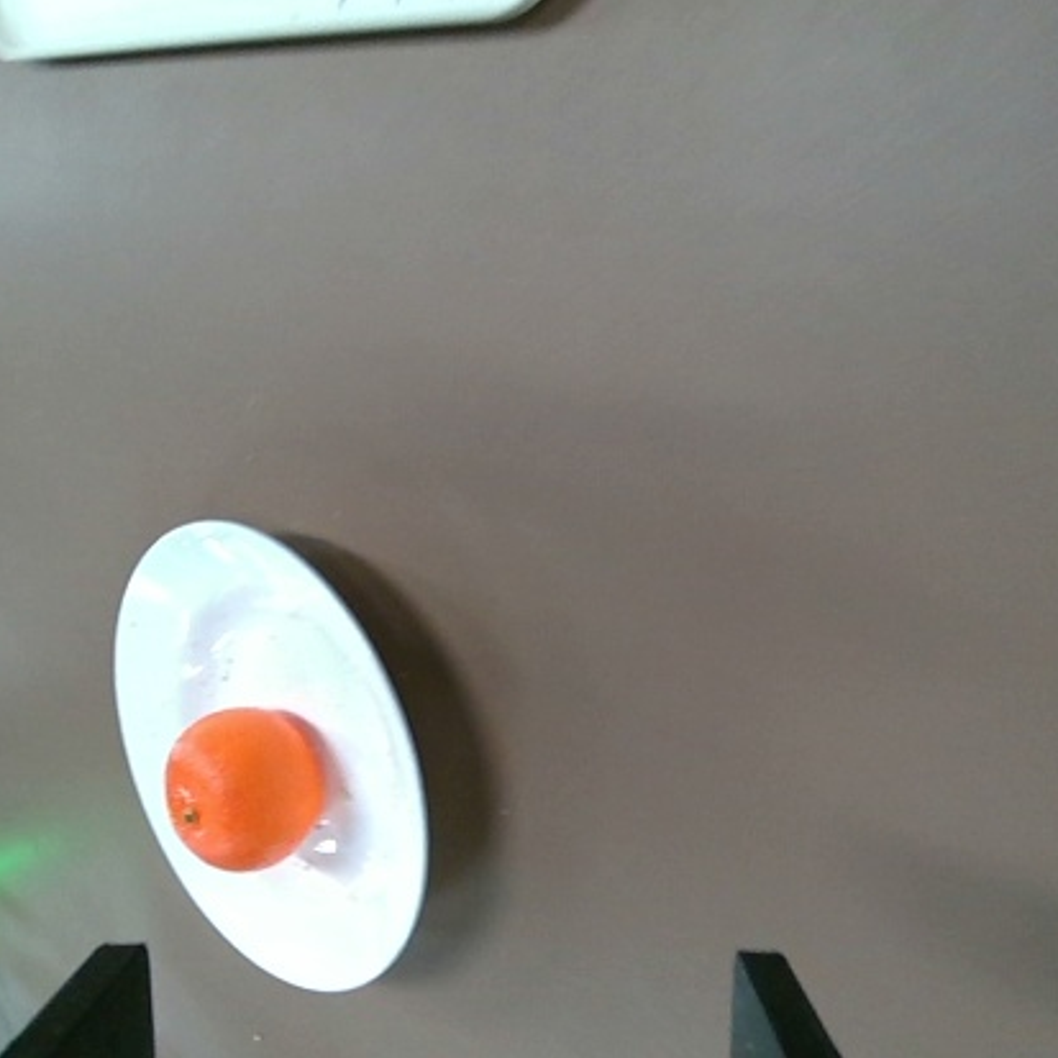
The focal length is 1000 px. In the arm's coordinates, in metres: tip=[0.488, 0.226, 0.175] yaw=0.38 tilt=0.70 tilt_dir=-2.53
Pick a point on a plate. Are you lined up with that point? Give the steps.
Plate: at (229, 621)
Going straight down, the gripper lands at: (850, 686)
Offset right in the image: about -0.296 m
Offset up in the image: about -0.026 m (measured parallel to the ground, though from here the point appears above the landing spot)
Image right, in the arm's axes = (cos(yaw), sin(yaw)) = (cos(0.38), sin(0.38)) = (0.929, 0.371)
Image up, in the arm's axes = (-sin(yaw), cos(yaw)) = (-0.371, 0.929)
Move = offset right * image right + offset up * image up = -0.296 * (0.929, 0.371) + (-0.026) * (-0.371, 0.929) = (-0.265, -0.134) m
Target = tip + move = (0.488, 0.226) + (-0.265, -0.134) = (0.223, 0.092) m
Length of the move = sqrt((-0.265)^2 + (-0.134)^2) = 0.297 m
Lined up (within 0.02 m)? 0.297 >= 0.02, so no
